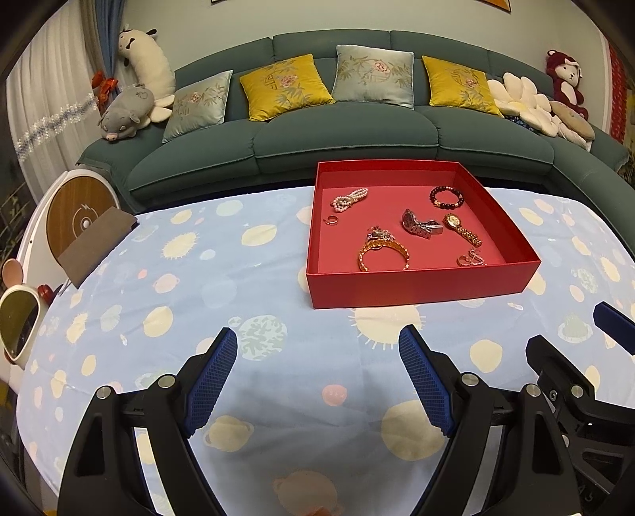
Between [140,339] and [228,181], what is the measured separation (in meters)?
0.86

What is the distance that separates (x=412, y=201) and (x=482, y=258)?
14.2cm

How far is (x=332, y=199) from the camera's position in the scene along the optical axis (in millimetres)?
367

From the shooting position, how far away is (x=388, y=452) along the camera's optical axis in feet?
0.44

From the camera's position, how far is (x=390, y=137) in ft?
2.53

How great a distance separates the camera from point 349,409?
0.16 meters

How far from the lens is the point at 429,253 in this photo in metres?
0.27

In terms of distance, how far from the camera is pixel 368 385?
0.17 meters

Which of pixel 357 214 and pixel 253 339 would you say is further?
pixel 357 214

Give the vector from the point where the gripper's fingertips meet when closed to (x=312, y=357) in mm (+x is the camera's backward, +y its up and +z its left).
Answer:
(-68, -42, 5)

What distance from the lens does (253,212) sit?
37.4cm

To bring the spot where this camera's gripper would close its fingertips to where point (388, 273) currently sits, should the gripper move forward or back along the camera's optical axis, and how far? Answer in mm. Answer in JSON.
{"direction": "forward", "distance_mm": 61}

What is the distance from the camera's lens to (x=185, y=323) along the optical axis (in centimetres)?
23.5

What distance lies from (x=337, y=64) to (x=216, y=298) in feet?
4.55

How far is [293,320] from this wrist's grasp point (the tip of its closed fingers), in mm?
100

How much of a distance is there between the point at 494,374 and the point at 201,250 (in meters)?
0.38

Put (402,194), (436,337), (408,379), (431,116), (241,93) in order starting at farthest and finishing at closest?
1. (241,93)
2. (431,116)
3. (402,194)
4. (436,337)
5. (408,379)

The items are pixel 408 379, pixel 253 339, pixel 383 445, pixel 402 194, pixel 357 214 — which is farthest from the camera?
pixel 402 194

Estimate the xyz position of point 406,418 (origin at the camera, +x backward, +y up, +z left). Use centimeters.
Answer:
(-15.1, -11.4, -6.6)

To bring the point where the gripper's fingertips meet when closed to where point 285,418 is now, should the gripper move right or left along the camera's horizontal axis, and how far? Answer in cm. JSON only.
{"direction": "left", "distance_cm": 2.5}

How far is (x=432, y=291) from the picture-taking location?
207 millimetres

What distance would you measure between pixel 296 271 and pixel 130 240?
37.0cm

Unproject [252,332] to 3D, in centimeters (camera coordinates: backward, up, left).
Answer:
(-22.2, -6.2, 6.3)

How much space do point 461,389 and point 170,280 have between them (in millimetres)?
331

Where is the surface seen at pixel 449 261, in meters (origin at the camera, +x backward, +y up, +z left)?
(-0.255, 0.006, -0.150)

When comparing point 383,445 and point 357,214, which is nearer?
point 383,445

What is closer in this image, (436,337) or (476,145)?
(436,337)
